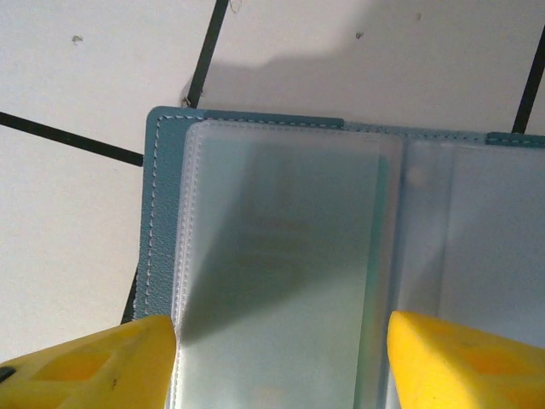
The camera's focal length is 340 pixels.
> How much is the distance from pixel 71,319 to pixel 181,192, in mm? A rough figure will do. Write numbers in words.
Fifty-six millimetres.
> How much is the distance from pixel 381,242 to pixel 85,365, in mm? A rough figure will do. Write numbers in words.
Seventy-nine millimetres.
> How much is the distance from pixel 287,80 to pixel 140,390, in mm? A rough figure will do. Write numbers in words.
Ninety-two millimetres.
